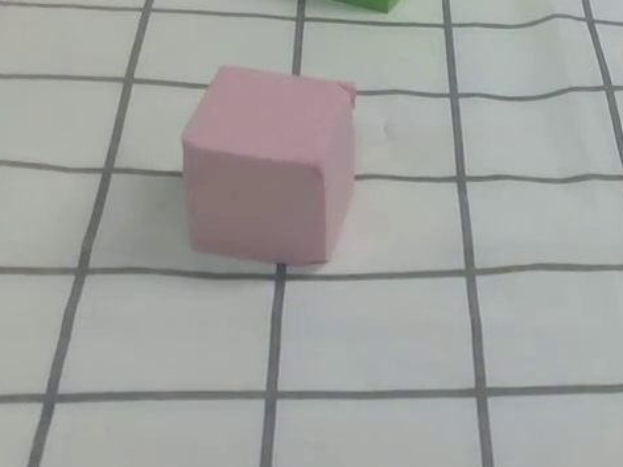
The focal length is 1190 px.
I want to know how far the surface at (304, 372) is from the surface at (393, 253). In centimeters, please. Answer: roughly 4.7 centimetres
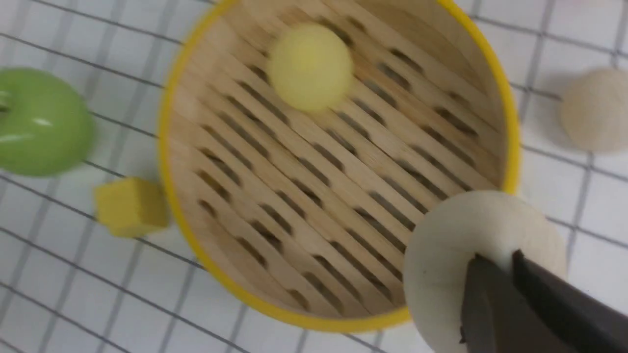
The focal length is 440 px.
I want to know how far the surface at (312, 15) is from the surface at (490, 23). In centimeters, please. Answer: roughly 13.1 centimetres
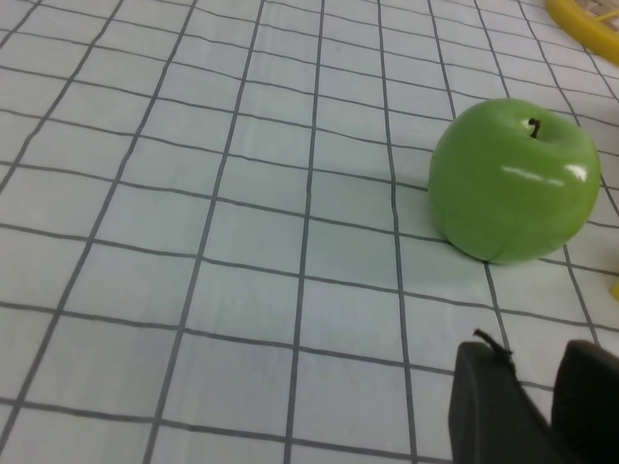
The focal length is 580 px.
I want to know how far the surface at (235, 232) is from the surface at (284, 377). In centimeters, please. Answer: roughly 7.9 centimetres
